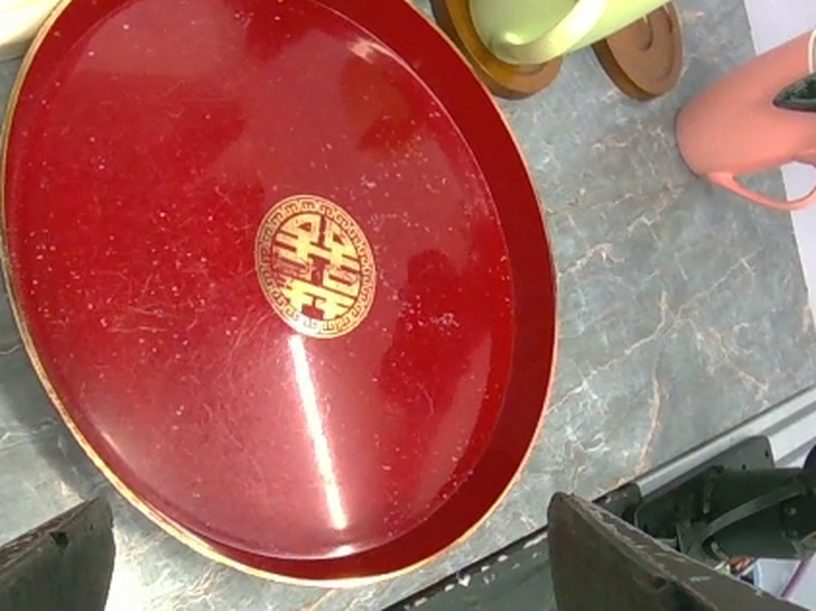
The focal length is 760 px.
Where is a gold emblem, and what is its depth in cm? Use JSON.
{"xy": [312, 250], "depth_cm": 36.8}
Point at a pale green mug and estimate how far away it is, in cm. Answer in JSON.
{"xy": [540, 8], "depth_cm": 40.5}
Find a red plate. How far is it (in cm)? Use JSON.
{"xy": [273, 234], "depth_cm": 35.6}
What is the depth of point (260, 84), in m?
0.360
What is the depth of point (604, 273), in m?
0.515
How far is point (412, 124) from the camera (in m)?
0.416
